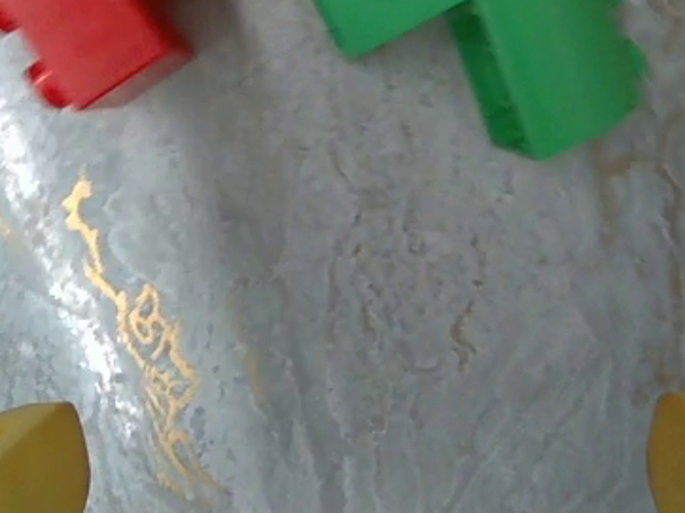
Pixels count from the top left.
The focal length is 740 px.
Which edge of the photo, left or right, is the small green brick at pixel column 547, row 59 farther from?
Left
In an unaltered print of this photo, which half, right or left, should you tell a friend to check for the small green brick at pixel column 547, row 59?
Right
